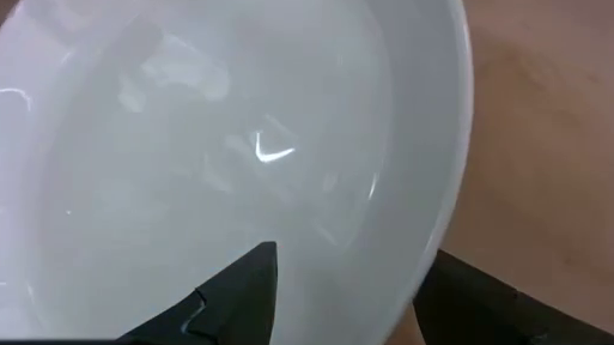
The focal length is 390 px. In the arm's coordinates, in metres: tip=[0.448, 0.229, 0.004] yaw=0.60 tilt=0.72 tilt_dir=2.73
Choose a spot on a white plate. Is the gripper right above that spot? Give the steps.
White plate: pixel (204, 116)
Going straight down, the gripper lands at: (365, 259)
Offset right in the image ~ -0.065 m
Offset up in the image ~ 0.057 m
Image right, in the arm's axes = (cos(yaw), sin(yaw)) = (cos(0.60), sin(0.60)) = (0.825, 0.565)
Image up, in the arm's axes = (-sin(yaw), cos(yaw)) = (-0.565, 0.825)
Move = offset right * image right + offset up * image up = -0.065 * (0.825, 0.565) + 0.057 * (-0.565, 0.825) = (-0.086, 0.010) m
Goal = tip + move = (0.448, 0.229) + (-0.086, 0.010) = (0.362, 0.239) m
Length of the move = sqrt((-0.086)**2 + 0.010**2) = 0.087 m
Lined up (within 0.02 m)? 0.087 >= 0.02, so no
